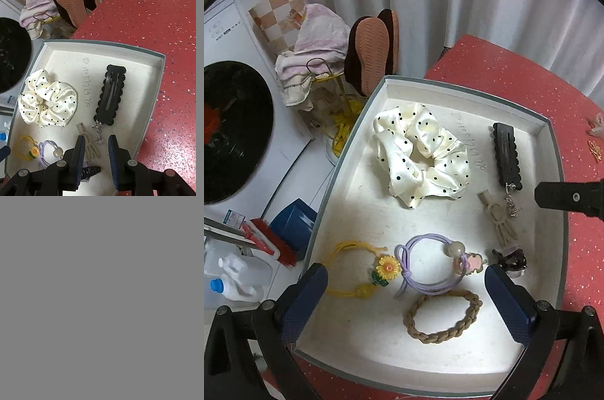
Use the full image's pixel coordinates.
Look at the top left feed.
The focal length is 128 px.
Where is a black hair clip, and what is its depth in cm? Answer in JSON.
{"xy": [111, 94], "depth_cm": 16.8}
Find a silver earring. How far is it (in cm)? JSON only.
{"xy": [98, 134], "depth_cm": 17.2}
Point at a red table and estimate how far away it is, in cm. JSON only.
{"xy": [192, 70], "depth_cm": 14.0}
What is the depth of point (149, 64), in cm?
15.8
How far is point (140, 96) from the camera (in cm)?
16.1
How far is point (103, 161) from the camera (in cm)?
16.4
